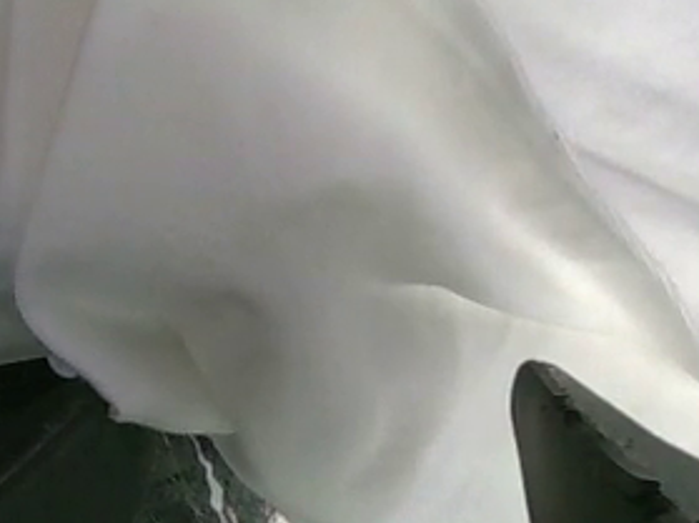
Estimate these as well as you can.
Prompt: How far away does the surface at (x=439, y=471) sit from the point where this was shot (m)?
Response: 0.182 m

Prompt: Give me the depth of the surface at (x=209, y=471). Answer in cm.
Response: 16.4 cm

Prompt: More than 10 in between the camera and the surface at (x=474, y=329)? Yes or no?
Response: no

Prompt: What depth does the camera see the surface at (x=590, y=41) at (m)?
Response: 0.183 m

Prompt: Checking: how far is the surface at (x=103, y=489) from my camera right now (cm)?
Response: 12.7 cm

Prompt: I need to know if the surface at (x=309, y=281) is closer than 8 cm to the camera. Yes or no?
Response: no

